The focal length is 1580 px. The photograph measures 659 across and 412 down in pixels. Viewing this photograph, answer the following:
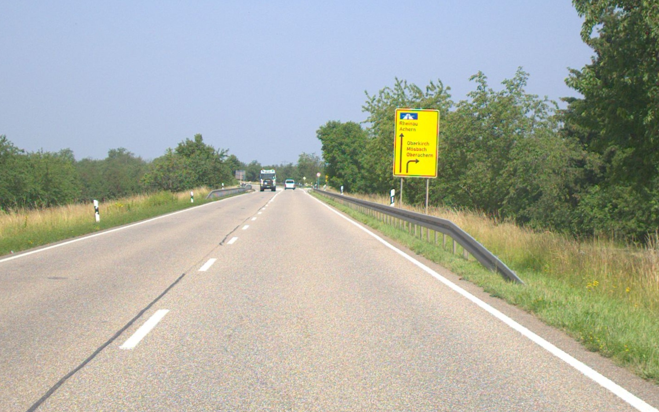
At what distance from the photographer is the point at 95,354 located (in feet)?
44.5

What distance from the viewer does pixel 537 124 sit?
60.7 metres

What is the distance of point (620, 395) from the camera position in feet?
37.3

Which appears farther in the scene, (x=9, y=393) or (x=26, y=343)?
(x=26, y=343)

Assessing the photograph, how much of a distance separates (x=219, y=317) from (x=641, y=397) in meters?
6.94

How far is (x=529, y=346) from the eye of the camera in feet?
47.9

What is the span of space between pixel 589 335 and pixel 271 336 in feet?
10.1

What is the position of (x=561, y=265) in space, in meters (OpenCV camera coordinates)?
(4.24, 1.07, 28.83)

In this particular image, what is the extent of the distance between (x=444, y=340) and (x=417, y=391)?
12.2 ft

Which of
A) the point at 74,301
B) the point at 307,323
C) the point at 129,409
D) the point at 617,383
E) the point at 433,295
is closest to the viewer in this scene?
the point at 129,409

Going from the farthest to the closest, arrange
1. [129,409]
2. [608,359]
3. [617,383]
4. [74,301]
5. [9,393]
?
[74,301]
[608,359]
[617,383]
[9,393]
[129,409]

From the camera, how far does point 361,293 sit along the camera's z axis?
21.1 meters

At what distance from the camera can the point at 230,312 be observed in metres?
17.9

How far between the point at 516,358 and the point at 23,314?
246 inches

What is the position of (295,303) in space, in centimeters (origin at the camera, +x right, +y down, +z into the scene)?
(-42, 119, 1931)

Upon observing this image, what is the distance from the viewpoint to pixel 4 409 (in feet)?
33.5

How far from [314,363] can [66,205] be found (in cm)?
4033

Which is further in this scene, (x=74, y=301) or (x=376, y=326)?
(x=74, y=301)

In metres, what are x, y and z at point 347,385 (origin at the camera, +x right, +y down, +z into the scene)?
(0.13, 1.32, 11.71)

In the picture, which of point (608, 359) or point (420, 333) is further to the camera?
point (420, 333)

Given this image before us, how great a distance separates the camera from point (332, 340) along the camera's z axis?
49.2 ft

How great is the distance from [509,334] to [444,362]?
253cm

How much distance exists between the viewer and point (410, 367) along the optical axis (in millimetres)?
12884
